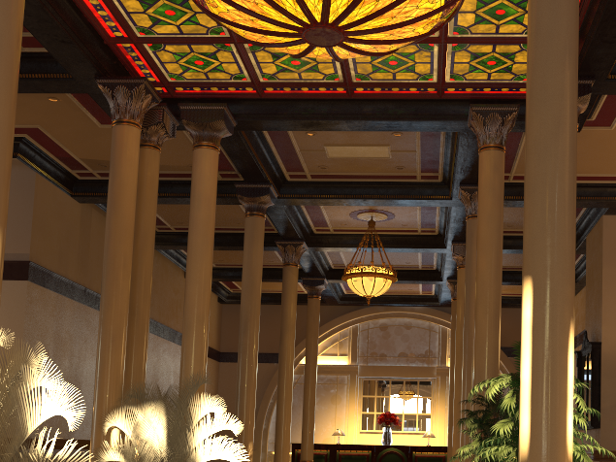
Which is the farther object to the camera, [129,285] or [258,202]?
[258,202]

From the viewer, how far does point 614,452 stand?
49.2ft

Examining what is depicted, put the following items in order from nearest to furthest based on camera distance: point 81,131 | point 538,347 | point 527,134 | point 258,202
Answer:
1. point 538,347
2. point 527,134
3. point 81,131
4. point 258,202

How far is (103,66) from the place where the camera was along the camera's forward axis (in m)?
11.4

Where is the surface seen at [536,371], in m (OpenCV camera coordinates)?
(1.49, 0.89, 5.28)

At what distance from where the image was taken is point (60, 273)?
53.2ft

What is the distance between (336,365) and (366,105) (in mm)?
16033

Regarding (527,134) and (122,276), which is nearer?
(527,134)

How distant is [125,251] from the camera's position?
11027mm

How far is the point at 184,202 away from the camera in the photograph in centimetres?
1677

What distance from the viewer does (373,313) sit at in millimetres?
27333

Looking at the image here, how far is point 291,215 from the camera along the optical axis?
692 inches

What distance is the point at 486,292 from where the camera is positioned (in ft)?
36.2

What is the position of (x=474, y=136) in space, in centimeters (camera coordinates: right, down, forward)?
(245, -138, 1265)

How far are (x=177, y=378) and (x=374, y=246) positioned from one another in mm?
7247

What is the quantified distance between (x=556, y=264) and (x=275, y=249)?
15.0 m

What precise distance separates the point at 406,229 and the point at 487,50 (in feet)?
28.2

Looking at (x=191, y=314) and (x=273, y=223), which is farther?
(x=273, y=223)

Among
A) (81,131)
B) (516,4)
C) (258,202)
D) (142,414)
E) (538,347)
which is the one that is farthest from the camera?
(258,202)

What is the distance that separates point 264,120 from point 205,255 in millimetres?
2195

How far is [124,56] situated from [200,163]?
5.34ft

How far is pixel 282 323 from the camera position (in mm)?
18973

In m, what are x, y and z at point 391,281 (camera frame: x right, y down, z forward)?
(1.76, 1.06, 17.68)
